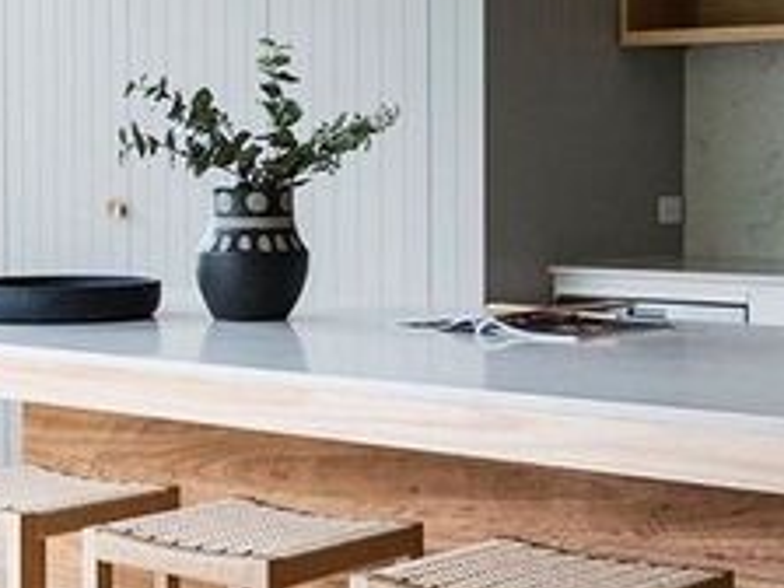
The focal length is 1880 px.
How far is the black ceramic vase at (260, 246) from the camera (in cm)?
321.5
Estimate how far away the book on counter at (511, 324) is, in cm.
300.4
